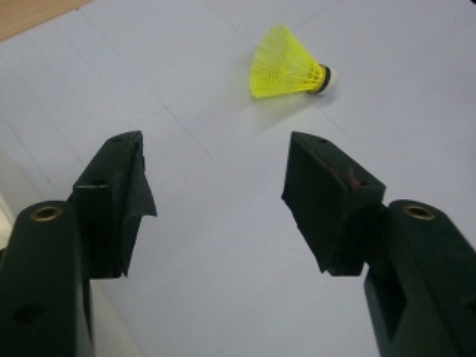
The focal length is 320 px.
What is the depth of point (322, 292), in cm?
25.2
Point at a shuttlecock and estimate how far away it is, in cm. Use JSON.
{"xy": [287, 72], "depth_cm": 29.1}
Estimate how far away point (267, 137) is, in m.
0.30
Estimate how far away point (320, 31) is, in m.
0.36
